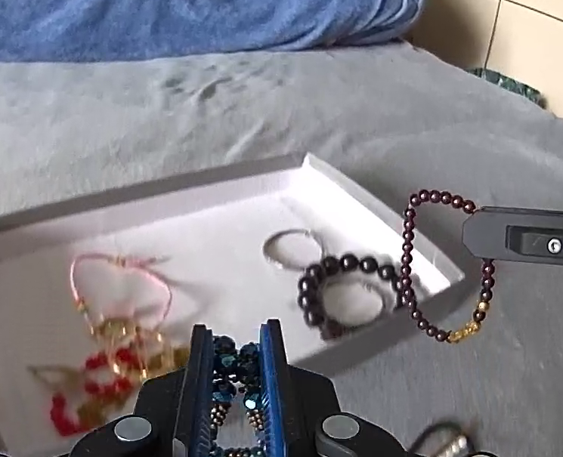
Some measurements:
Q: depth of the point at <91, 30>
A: 783 millimetres
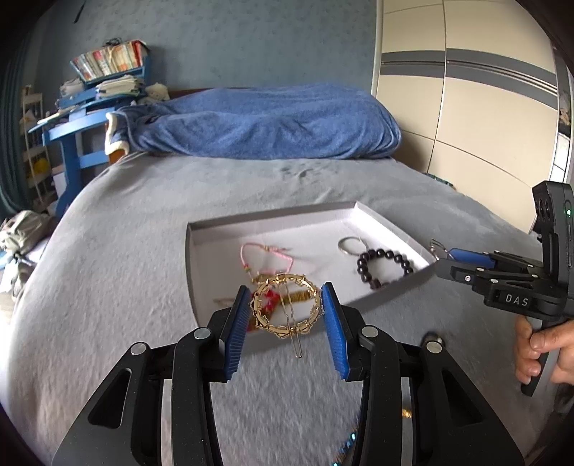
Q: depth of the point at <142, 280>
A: 226 millimetres
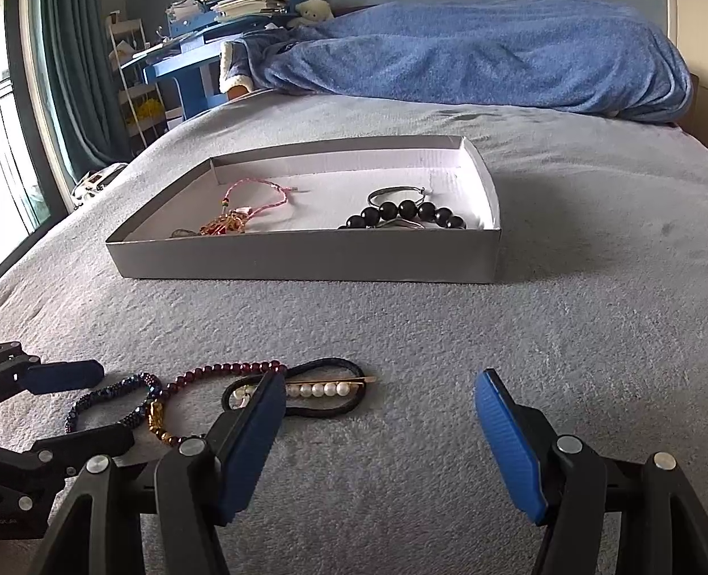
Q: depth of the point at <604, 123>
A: 559 millimetres
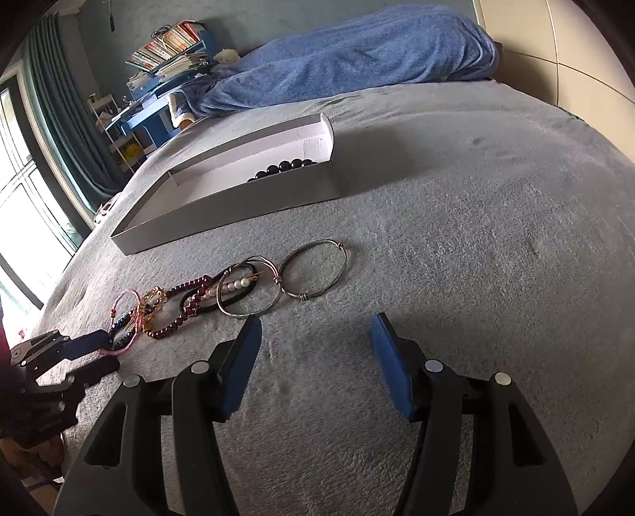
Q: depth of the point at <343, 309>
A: 132 millimetres
